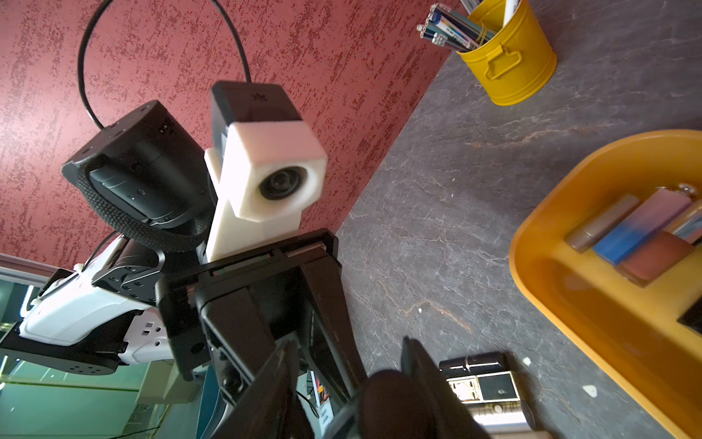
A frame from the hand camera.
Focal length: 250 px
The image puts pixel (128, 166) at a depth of 142 mm.
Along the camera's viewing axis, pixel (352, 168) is 689 mm out.
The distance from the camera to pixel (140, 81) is 475 mm.
